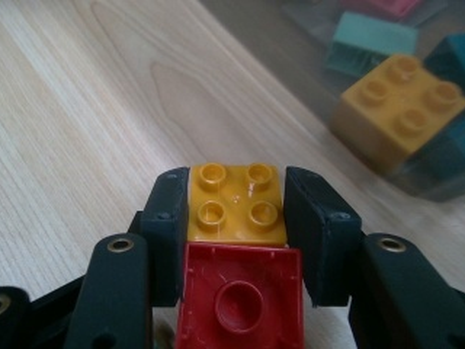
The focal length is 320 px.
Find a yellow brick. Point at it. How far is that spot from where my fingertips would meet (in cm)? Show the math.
Where the fingertips would meet: at (236, 192), depth ≈ 11.2 cm
Yellow brick: at (398, 105), depth ≈ 10.8 cm
Ahead = object depth - fingertip depth = 10.8 - 11.2 = -0.4 cm
Right of the fingertips ≈ 5.6 cm
Down from the fingertips ≈ -3.0 cm
Total distance = √(ahead² + right² + down²) = √((-0.4)² + 5.6² + (-3.0)²) = 6.4 cm
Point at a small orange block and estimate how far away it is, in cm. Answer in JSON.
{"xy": [234, 199], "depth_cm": 9.3}
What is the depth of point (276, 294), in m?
0.077
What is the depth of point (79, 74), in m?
0.153
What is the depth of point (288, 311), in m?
0.075
